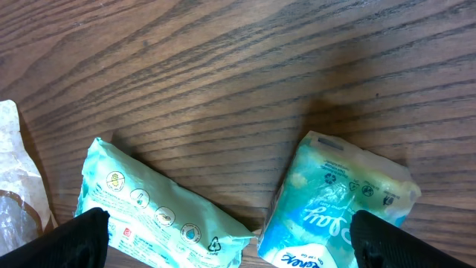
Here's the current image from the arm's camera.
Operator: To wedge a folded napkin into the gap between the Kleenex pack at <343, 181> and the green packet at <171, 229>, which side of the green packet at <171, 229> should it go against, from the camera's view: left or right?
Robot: right
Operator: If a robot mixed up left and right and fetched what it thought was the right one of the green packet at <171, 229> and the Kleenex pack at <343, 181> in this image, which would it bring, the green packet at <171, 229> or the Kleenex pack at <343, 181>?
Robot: the green packet
